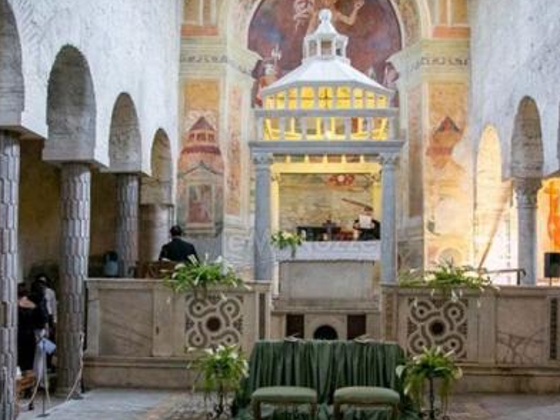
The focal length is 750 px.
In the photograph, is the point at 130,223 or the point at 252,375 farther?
the point at 130,223

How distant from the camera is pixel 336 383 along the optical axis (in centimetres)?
799

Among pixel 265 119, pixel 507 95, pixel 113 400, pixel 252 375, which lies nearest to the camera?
pixel 252 375

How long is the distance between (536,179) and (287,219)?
9.99 m

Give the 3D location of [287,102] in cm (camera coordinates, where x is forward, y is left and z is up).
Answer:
(1709, -18, 242)

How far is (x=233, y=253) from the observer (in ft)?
60.8

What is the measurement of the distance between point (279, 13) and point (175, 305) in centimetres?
1200

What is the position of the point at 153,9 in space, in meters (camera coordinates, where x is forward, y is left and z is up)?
(15.12, 2.49, 3.95)

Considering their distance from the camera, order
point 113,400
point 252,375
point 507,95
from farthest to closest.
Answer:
point 507,95
point 113,400
point 252,375

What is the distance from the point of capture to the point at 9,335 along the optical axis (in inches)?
328

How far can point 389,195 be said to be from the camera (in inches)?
643

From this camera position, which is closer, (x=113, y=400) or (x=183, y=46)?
(x=113, y=400)

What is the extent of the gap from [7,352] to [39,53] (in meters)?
3.43

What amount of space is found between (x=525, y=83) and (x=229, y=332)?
665 cm

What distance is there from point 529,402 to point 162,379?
5240mm

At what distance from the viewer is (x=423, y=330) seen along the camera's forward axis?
10611 millimetres

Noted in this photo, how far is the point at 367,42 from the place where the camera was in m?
20.7

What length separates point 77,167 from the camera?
11.1 metres

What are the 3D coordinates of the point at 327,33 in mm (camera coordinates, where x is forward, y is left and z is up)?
(18181, -1152, 4210)

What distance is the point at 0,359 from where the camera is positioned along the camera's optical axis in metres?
8.20

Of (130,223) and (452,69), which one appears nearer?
(130,223)

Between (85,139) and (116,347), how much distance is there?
123 inches

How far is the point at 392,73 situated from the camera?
797 inches
